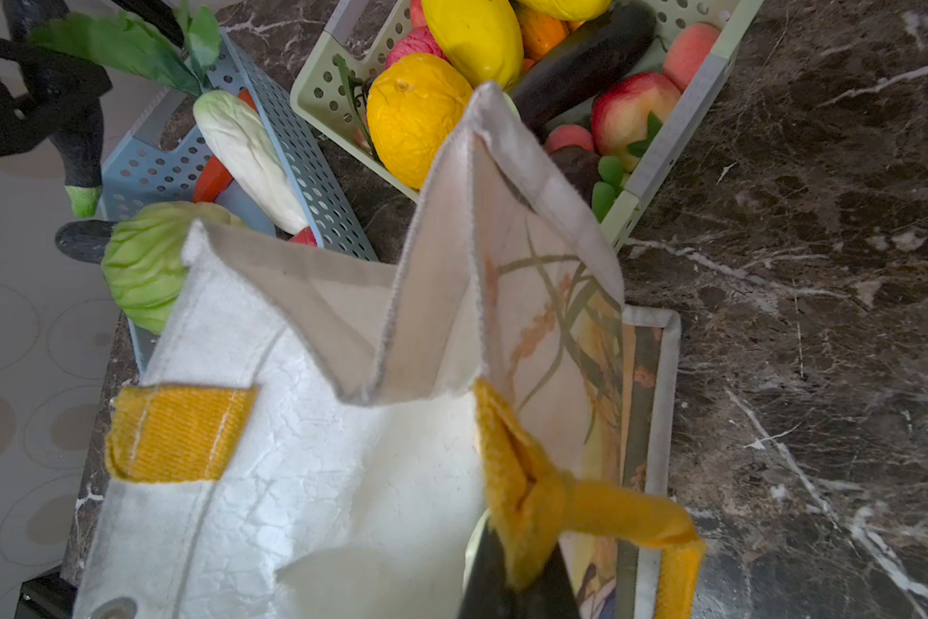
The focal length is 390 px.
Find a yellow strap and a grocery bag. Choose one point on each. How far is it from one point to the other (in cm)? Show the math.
Yellow strap: pixel (175, 433), depth ≈ 15.3 cm
Grocery bag: pixel (274, 395), depth ≈ 17.0 cm
Difference in the image plane ≈ 3.1 cm
Depth difference = 17.0 - 15.3 = 1.7 cm
Straight-line distance = √(difference in the image plane² + depth difference²) = √(3.1² + 1.7²) = 3.5 cm
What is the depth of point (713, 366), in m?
0.26
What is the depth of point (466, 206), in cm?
9.1
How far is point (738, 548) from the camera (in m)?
0.23
